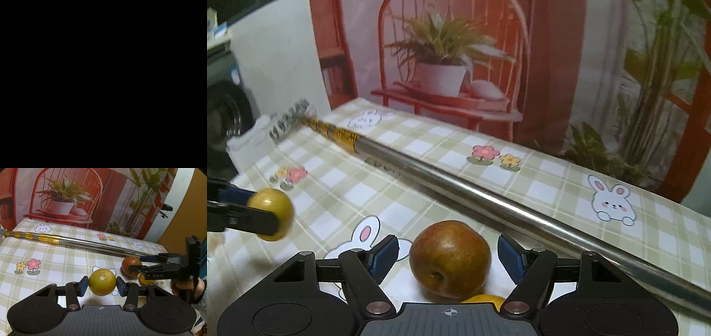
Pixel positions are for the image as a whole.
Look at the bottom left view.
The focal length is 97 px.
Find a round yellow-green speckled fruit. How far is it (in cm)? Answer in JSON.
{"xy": [102, 281], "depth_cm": 12.7}
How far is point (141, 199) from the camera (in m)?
0.518
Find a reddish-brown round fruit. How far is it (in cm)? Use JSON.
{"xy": [125, 267], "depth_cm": 26.4}
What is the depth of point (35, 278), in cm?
18.1
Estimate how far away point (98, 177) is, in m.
0.388
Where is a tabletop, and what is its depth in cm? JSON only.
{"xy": [54, 260], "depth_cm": 23.7}
